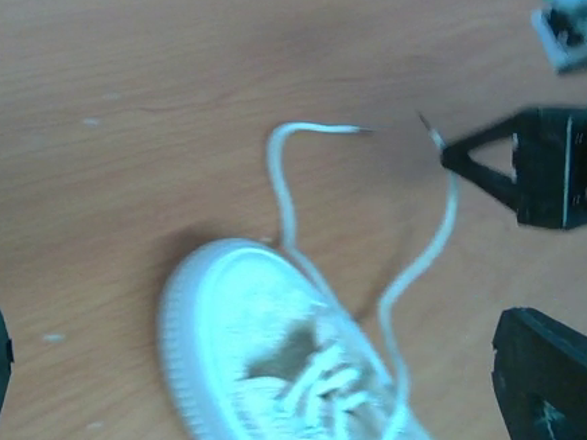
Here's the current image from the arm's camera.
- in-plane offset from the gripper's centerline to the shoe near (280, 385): Right: 1 inch, down: 6 inches
